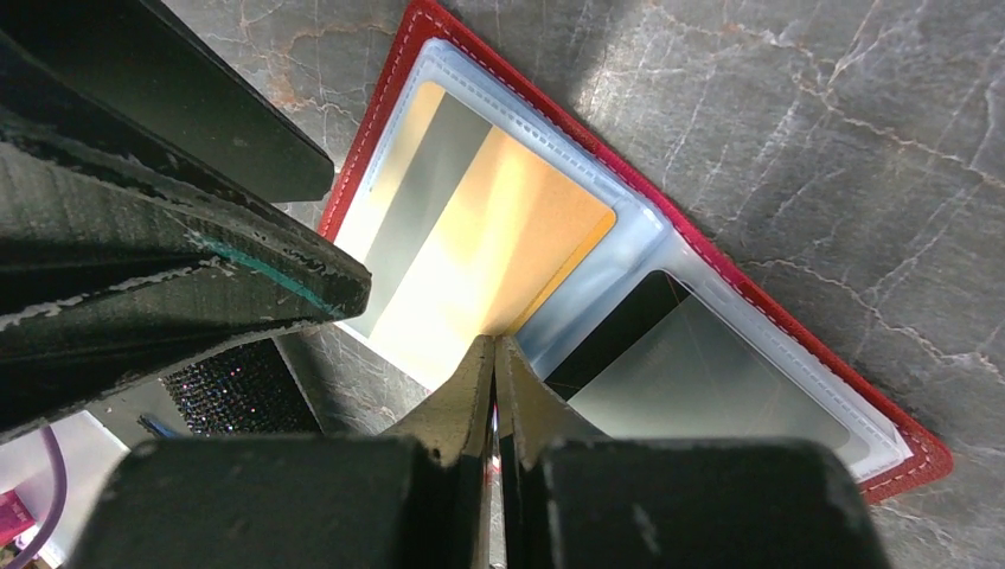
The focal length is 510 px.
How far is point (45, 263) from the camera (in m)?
0.074
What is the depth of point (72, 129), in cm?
6.2
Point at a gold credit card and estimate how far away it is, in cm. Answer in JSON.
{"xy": [472, 228], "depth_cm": 13.2}
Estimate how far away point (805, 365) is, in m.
0.109
